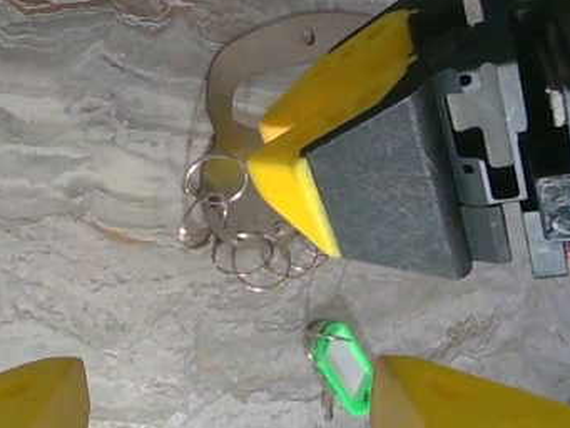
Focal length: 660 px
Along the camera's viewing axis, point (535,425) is 7.6 cm out.
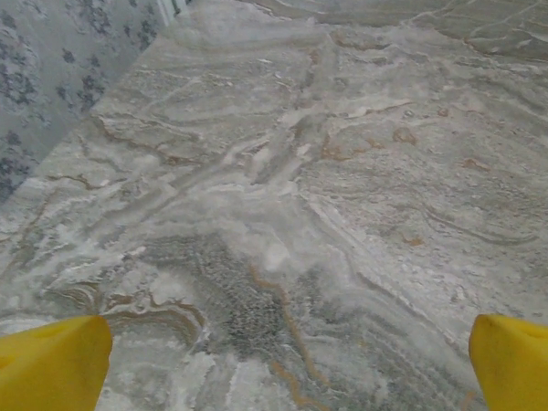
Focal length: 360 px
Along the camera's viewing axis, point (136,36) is 41.0 cm out.
